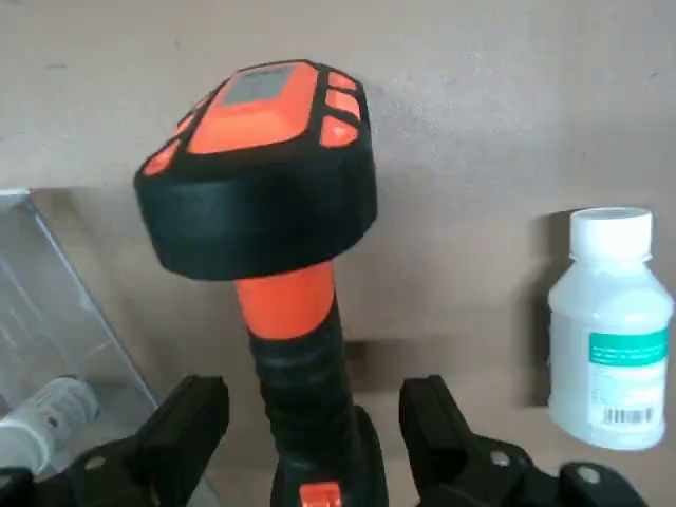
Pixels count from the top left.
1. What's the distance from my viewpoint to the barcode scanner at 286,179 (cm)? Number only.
9.7
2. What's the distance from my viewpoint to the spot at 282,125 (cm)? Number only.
10.9
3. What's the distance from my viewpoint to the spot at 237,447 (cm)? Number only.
22.6
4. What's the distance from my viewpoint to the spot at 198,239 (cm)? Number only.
10.1
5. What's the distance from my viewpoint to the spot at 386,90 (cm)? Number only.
17.8
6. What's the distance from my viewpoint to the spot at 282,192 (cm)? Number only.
9.8
